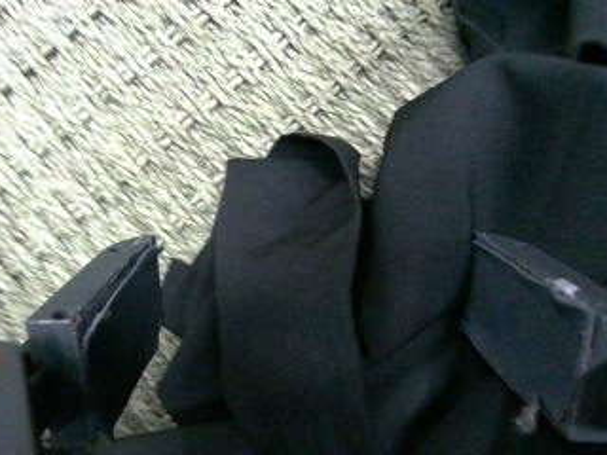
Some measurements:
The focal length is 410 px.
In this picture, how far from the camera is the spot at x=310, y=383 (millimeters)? 101
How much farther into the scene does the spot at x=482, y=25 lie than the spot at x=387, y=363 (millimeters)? 27
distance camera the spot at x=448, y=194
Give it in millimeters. 112
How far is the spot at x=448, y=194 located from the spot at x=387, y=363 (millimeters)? 48
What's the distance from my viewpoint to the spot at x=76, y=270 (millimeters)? 147
